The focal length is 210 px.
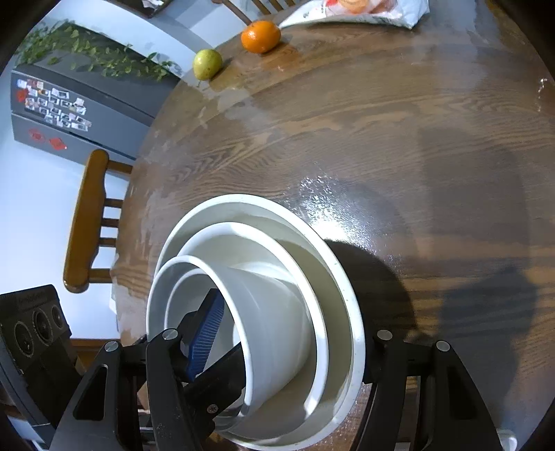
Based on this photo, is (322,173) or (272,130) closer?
(322,173)

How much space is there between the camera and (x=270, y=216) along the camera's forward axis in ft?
0.313

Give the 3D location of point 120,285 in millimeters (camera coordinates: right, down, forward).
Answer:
(-322, 100, 350)

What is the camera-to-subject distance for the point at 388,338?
0.071m

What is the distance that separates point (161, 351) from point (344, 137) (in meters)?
0.174

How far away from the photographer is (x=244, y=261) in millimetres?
117

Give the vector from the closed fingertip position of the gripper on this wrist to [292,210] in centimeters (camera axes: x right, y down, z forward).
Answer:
(1.2, -5.7, 3.0)

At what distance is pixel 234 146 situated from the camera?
214mm

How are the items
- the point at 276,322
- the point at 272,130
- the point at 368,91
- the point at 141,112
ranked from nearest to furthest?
1. the point at 276,322
2. the point at 368,91
3. the point at 272,130
4. the point at 141,112

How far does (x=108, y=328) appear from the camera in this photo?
1.260m

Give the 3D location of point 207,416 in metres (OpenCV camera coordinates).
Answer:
(-0.028, 0.072, 0.061)

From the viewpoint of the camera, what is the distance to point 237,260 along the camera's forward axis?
11.8cm

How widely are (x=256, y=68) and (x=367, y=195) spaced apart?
10.03 inches

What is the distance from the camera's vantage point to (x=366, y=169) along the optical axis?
13.2 cm

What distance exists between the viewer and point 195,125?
0.286 metres

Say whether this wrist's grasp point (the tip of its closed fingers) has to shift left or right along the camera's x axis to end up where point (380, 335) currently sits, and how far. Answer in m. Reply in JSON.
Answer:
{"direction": "right", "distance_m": 0.042}

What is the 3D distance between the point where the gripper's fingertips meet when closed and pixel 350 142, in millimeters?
122

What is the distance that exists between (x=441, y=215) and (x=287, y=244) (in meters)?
0.096

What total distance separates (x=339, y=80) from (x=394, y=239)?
15.7cm

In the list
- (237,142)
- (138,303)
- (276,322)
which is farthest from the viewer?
(138,303)

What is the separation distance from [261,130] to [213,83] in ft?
0.724

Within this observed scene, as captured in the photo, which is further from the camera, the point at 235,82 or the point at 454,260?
the point at 235,82

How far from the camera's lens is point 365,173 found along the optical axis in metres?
0.132

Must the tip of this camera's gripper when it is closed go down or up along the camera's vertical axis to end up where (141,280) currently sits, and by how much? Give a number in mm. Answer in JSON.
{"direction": "down", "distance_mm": 31}

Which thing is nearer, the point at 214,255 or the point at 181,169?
the point at 214,255

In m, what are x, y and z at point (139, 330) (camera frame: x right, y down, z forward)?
(-0.219, 0.150, 0.270)

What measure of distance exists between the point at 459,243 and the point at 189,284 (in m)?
0.159
